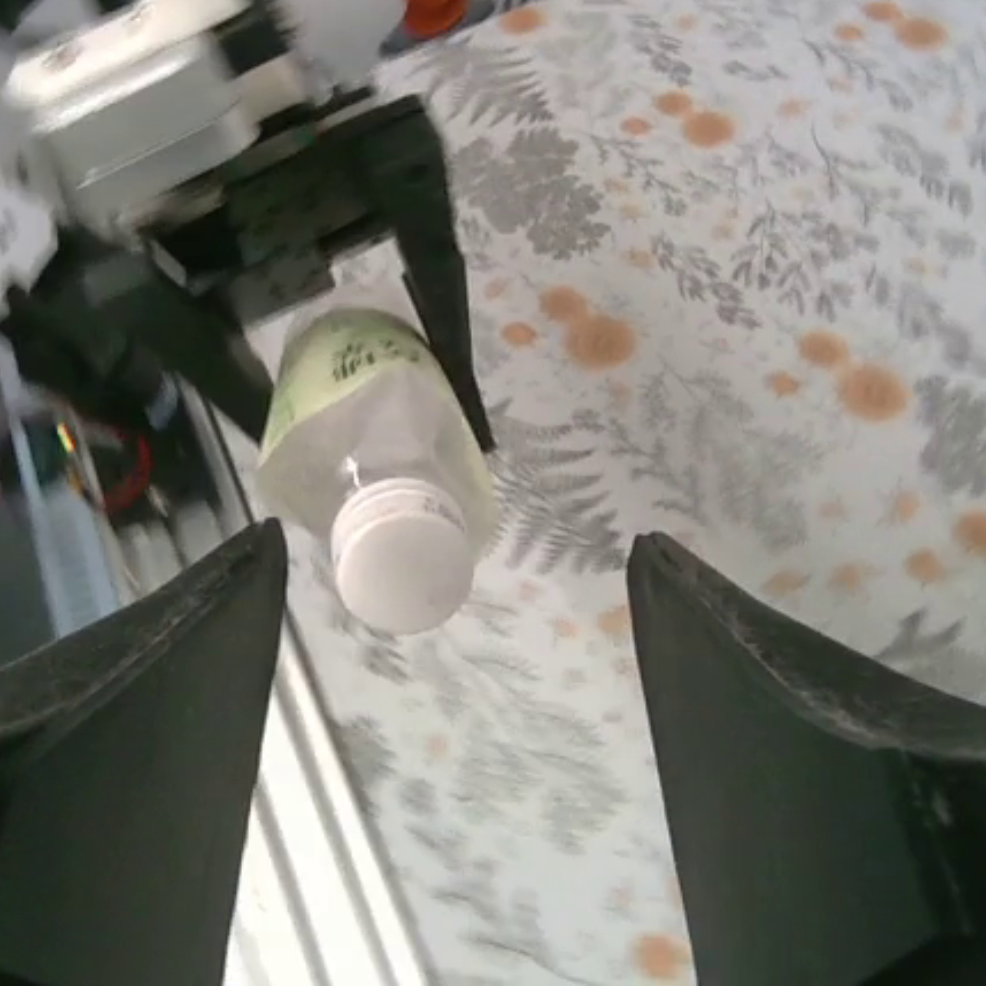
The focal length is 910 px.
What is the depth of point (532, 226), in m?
0.671
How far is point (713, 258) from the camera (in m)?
0.633
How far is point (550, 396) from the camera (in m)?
0.590
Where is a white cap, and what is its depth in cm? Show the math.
Location: (398, 538)
Endpoints: (402, 479), (402, 633)
Apparent size = 633 - 479 = 154 px
Real size: about 3.3 cm
Distance = focal length * real size / apparent size = 910 * 3.3 / 154 = 19.5 cm
